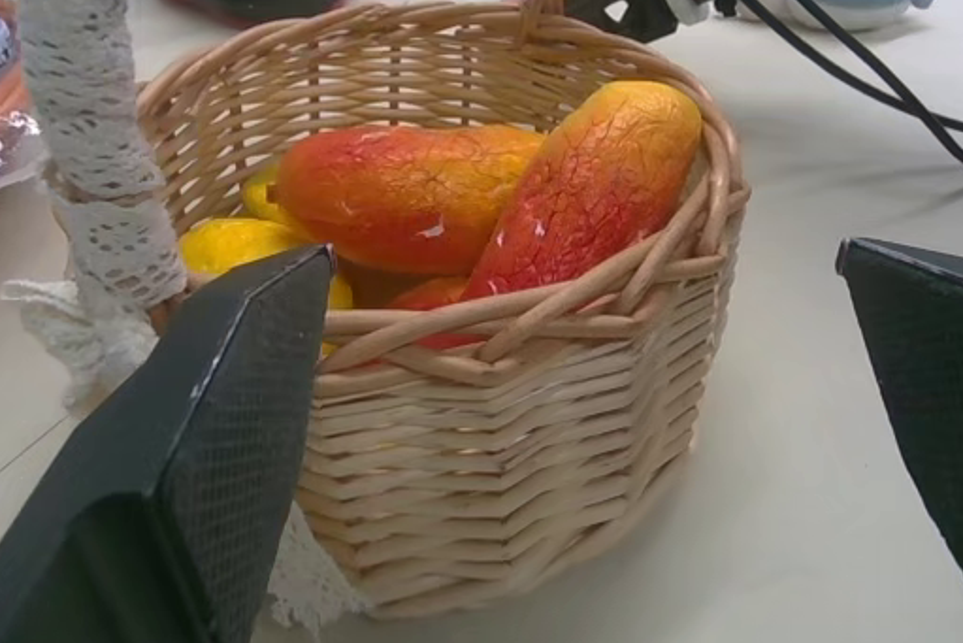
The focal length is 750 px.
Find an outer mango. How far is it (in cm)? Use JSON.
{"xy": [404, 198], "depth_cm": 22.1}
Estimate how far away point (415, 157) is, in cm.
22.5
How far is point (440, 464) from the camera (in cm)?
15.7
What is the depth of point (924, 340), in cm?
8.2
